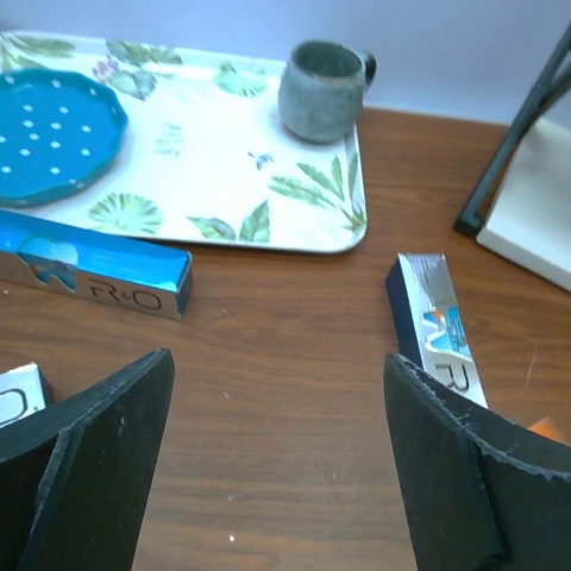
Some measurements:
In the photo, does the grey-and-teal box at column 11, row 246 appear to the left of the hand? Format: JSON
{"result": true}
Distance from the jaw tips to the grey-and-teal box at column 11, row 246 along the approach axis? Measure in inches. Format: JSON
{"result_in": 7.5}
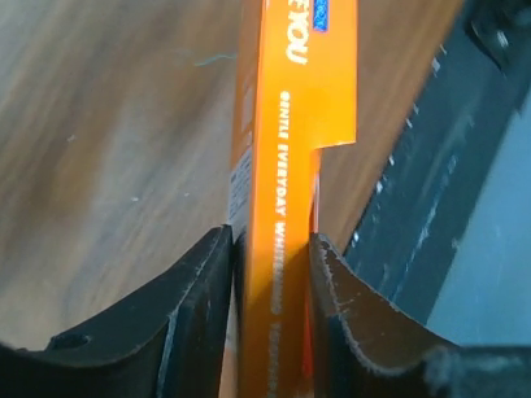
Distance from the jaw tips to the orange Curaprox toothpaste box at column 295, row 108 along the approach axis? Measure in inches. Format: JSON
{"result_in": 0.9}
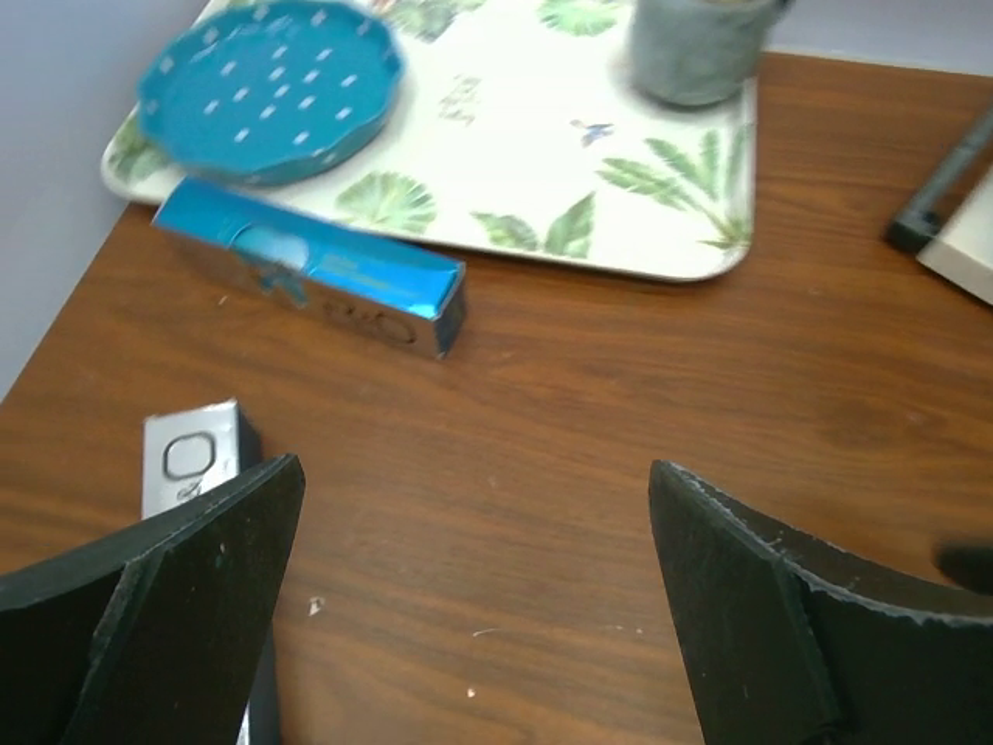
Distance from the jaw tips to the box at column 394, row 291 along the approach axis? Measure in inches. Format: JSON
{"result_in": 6.9}
